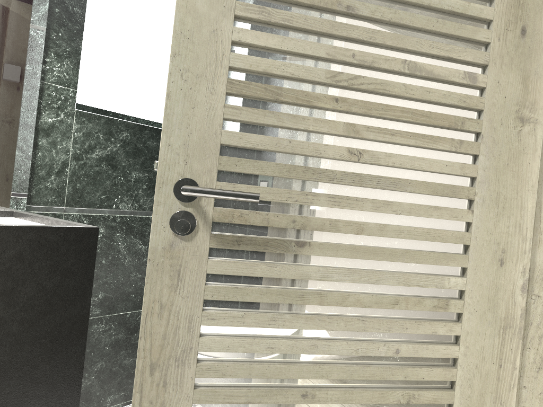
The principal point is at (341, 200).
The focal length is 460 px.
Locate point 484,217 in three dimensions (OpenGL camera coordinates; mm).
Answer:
(419, -49, -1349)

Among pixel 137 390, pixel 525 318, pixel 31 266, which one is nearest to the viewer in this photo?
pixel 137 390

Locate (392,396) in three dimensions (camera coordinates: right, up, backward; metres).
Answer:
(0.14, -0.55, -1.29)

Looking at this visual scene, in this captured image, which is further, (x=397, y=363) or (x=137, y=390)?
(x=397, y=363)

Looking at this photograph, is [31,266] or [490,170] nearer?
[490,170]

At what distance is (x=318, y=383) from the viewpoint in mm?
1258

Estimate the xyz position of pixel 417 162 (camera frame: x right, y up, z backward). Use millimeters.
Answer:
(214, 104, -1294)

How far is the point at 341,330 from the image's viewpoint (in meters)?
1.25

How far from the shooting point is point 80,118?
2212mm

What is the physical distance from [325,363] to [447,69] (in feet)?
2.90

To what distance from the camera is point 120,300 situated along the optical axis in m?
2.46

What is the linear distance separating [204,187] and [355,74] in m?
0.49

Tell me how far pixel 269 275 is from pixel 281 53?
58 cm

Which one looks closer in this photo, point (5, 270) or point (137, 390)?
point (137, 390)

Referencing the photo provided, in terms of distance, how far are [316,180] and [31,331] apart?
1.12 meters

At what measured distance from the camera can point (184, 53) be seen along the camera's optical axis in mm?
1142

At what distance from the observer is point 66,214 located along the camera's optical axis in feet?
7.19

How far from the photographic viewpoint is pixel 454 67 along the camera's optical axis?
4.40 ft

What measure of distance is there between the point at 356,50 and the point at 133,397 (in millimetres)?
1046

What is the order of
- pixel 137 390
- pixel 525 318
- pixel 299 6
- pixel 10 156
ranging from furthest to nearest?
pixel 10 156 → pixel 525 318 → pixel 299 6 → pixel 137 390

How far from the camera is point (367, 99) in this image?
1.28m

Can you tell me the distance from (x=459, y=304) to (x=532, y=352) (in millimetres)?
296

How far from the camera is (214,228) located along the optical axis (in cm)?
119
